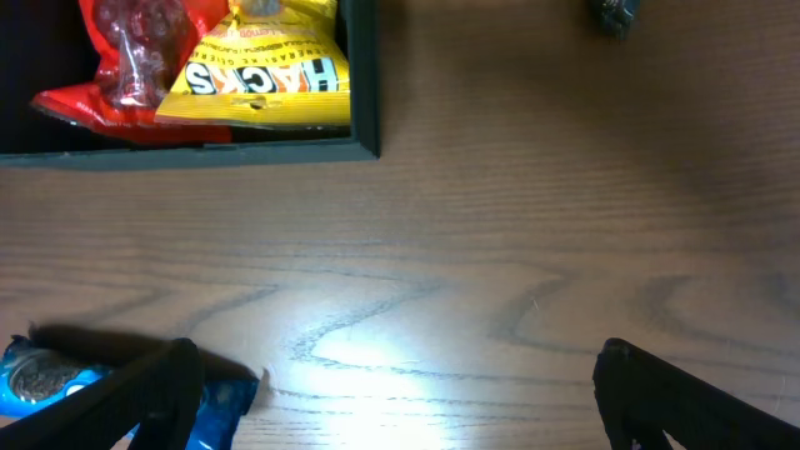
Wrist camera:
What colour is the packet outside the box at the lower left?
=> It is blue.
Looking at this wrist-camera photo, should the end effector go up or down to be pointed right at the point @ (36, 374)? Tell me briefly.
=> Down, in the camera frame.
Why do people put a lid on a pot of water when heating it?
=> A lid traps heat and steam, so the water boils sooner.
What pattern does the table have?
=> Wavy wood grain
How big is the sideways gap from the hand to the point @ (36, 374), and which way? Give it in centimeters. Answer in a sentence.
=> It comes to 23.3 centimetres to the left.
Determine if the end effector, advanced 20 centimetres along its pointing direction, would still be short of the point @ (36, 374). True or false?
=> False.
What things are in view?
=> Candy packets, a dark box, a wooden surface, gripper fingers, and a small dark object
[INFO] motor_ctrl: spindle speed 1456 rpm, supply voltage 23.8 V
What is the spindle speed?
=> The spindle speed is 1456 rpm.
